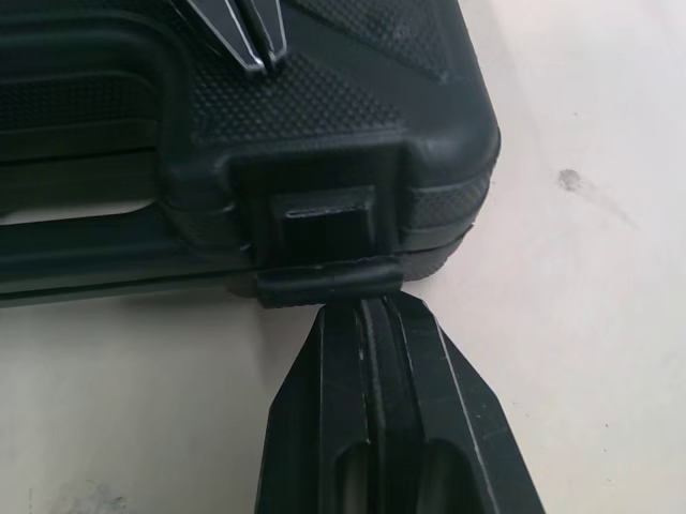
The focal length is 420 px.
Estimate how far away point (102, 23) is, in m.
0.080
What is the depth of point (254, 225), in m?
0.073
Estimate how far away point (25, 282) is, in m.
0.092
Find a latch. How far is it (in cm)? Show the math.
Location: (327, 281)
Edge pixels: (255, 292), (402, 272)
Size in pixels = √((402 - 255)² + (292 - 272)²) = 148 px
True size ≈ 2.9 cm
Distance = focal length · true size / size in pixels = 420 · 2.9 / 148 = 8.2 cm
